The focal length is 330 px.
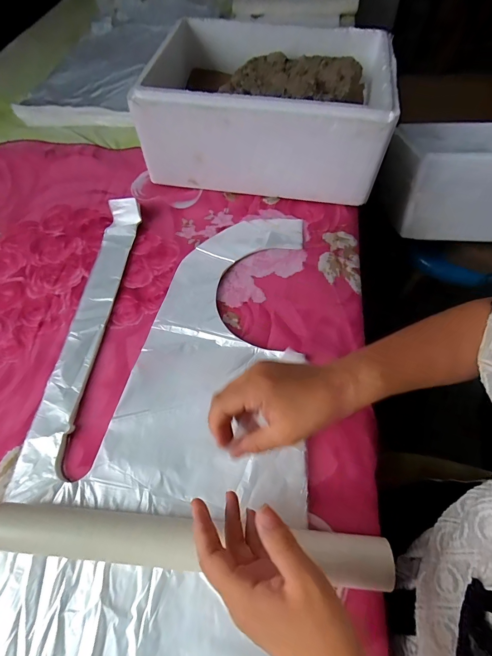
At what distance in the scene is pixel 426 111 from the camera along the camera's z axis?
1235 millimetres

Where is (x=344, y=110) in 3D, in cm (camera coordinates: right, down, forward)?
(12.8, -28.3, 43.5)

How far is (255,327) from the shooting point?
1.472 ft

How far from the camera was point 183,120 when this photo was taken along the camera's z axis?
471mm

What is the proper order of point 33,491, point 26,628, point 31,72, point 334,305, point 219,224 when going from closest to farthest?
1. point 26,628
2. point 33,491
3. point 334,305
4. point 219,224
5. point 31,72

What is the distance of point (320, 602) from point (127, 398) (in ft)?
0.92

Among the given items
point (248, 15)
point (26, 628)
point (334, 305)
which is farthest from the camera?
point (248, 15)

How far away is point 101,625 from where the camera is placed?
0.963ft

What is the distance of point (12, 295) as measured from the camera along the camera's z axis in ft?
1.60

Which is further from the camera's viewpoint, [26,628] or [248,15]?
[248,15]

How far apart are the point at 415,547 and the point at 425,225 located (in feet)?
1.76

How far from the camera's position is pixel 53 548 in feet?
0.99

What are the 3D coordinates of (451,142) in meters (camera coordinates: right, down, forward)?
(0.446, -0.402, 0.724)

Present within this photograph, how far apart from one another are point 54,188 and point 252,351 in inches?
18.84

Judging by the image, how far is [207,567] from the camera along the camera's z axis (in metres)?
0.24

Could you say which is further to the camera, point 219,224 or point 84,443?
point 219,224

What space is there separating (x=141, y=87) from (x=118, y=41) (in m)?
0.54

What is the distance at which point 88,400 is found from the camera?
400 mm

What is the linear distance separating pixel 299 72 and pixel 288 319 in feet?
1.31

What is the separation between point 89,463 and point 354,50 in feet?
2.38

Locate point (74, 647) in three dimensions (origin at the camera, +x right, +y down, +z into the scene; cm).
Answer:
(-14.7, 27.4, 28.7)

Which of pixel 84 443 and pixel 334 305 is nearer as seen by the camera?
pixel 84 443

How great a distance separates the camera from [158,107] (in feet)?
1.52
